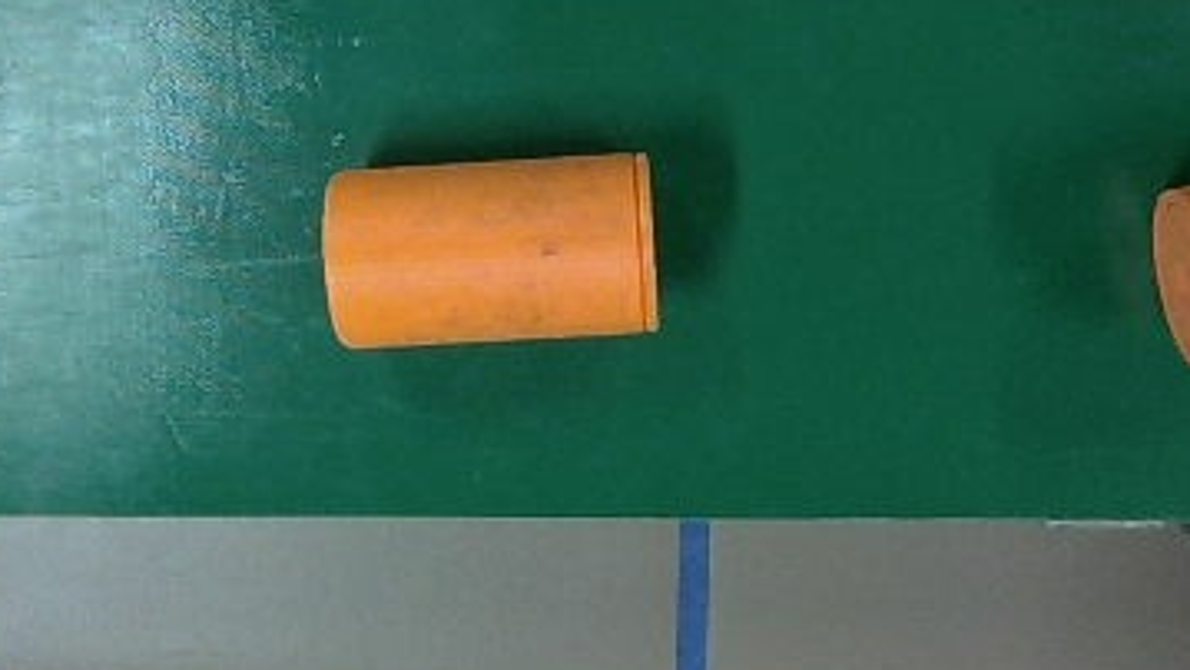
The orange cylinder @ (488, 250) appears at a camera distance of 37.6 centimeters.
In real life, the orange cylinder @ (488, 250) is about 8.0 centimeters long.
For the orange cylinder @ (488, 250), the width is 4.4 centimeters.
